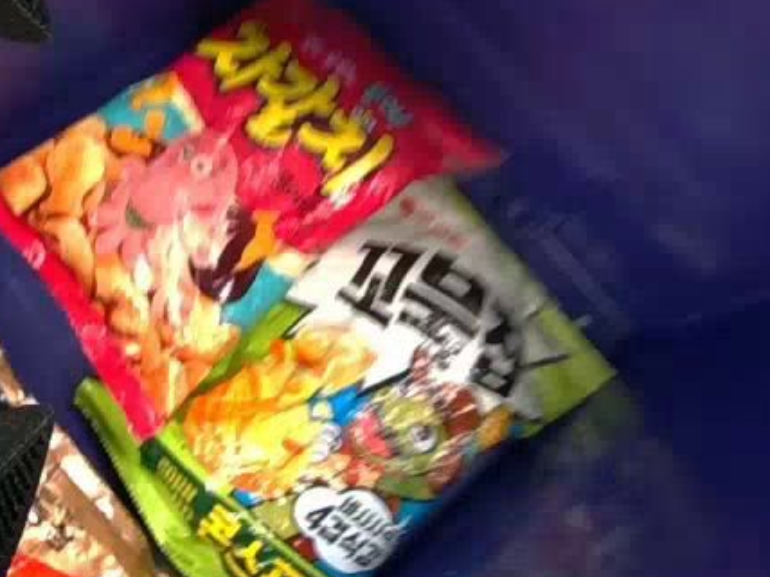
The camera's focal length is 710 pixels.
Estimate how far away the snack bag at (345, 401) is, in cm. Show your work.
True size ≈ 23.1 cm
Opposite edges: (158, 542), (524, 269)
Apparent size = sqrt((524 - 158)^2 + (542 - 269)^2) = 457 px
Depth = focal length * true size / apparent size = 710 * 23.1 / 457 = 35.9 cm
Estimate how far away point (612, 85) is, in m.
0.310
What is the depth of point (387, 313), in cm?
35.7
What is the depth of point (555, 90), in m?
0.340
